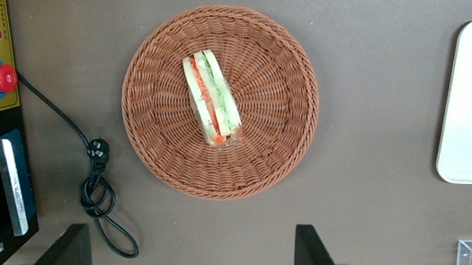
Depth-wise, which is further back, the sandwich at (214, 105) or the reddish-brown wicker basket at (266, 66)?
The reddish-brown wicker basket sits farther back.
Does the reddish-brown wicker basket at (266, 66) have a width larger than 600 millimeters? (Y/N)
N
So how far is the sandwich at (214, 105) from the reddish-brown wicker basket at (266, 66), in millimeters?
They're about 126 millimeters apart.
